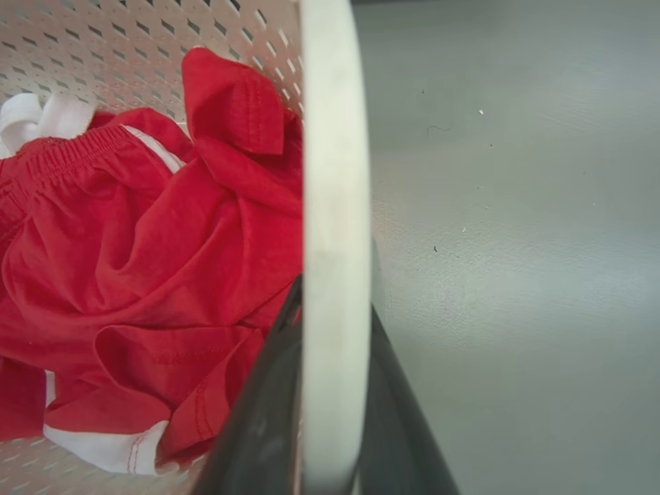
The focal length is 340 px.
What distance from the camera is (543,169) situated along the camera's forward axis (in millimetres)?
192

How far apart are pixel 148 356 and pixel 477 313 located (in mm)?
172

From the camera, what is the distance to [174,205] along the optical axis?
0.494 ft

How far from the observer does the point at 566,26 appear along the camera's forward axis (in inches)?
7.72

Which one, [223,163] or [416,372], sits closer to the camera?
[223,163]

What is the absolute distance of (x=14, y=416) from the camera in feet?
0.547

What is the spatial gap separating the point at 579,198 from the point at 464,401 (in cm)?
13.2

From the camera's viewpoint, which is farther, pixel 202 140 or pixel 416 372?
pixel 416 372

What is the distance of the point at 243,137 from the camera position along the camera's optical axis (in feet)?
0.510

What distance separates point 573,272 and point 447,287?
69 mm

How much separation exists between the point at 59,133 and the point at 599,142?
0.292m

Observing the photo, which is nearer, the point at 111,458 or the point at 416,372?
the point at 111,458

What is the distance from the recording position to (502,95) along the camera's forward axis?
0.200 meters

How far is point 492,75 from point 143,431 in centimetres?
26.2

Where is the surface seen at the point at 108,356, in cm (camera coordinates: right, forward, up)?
(-10.0, 15.2, -4.9)

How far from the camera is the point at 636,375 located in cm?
17.3

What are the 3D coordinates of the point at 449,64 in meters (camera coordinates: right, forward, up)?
(0.070, 0.205, 0.107)

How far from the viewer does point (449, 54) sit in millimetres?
206

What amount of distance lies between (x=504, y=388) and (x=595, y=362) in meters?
0.051

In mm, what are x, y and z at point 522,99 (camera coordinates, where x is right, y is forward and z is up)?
(111, 197, 85)

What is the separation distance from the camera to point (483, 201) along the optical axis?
0.196 m
